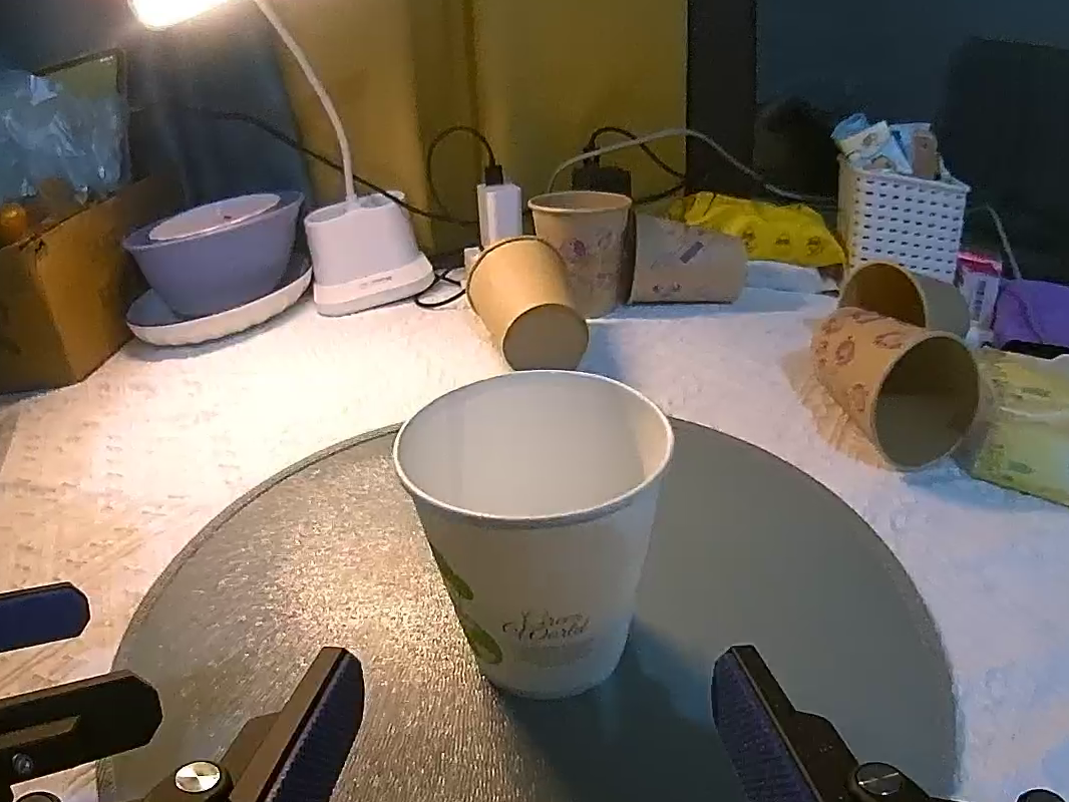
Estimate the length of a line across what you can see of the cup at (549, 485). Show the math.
Actual size: about 9.3 cm
Edges: (502, 374), (621, 653)
Size in the image = sqrt((621 - 502)^2 + (653 - 374)^2) = 303 px
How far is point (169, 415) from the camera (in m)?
0.354
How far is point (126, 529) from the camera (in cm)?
26.7
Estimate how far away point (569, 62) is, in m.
0.417
